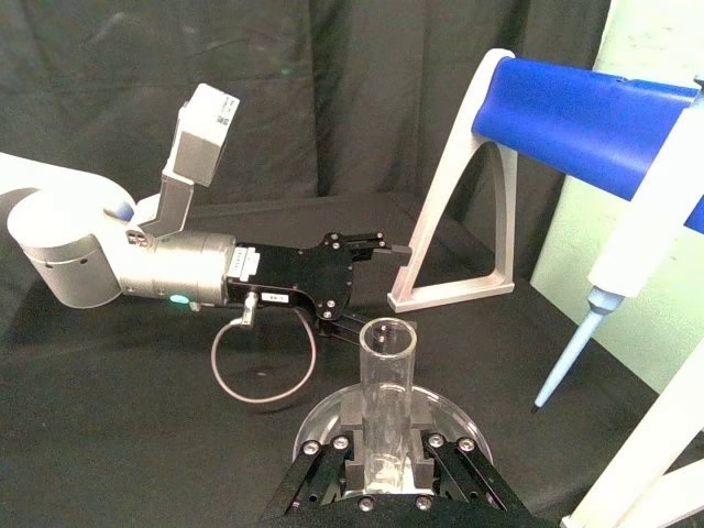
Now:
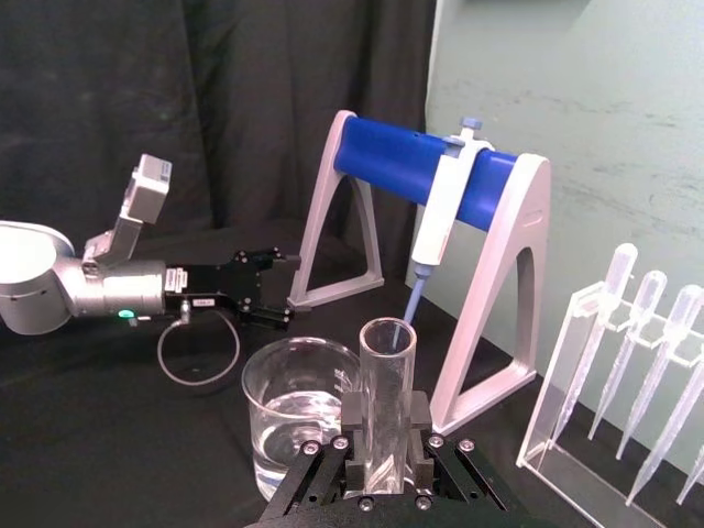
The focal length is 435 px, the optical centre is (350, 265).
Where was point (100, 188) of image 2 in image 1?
hidden
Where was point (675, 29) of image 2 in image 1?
out of view
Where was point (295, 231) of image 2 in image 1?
[407, 208]
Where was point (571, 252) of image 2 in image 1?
out of view
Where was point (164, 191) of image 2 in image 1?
[218, 141]
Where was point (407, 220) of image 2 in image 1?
[547, 204]
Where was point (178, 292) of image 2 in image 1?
[244, 280]
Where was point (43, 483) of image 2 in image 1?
[60, 495]
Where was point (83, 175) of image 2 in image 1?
hidden
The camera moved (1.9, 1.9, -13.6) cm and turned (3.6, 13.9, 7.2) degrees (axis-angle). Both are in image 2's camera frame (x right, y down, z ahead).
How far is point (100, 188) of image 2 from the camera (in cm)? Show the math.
Same point in image 1: hidden, so can't triangulate
Depth ≈ 76.2 cm
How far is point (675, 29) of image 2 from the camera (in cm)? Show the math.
Same point in image 1: out of view, so can't triangulate
Depth ≈ 57.7 cm
